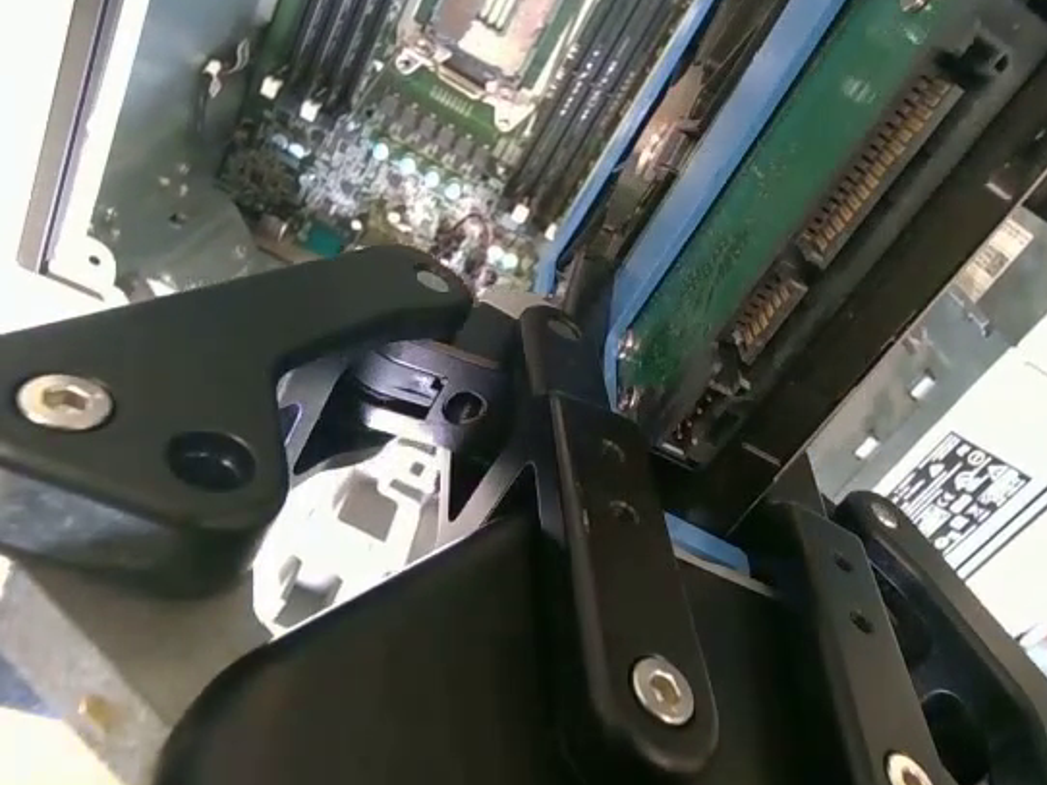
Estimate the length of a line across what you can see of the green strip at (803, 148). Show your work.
True span: about 6.2 cm
Edge pixels: (640, 387), (900, 8)
Apparent span = sqrt((900 - 640)^2 + (387 - 8)^2) = 460 px
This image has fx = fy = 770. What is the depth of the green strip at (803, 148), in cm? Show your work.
Depth = focal length * true span / apparent span = 770 * 6.2 / 460 = 10.4 cm
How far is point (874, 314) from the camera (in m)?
0.096
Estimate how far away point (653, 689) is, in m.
0.066
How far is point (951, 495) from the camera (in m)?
0.337
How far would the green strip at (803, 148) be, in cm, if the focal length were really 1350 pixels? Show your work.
Depth = focal length * true span / apparent span = 1350 * 6.2 / 460 = 18.2 cm
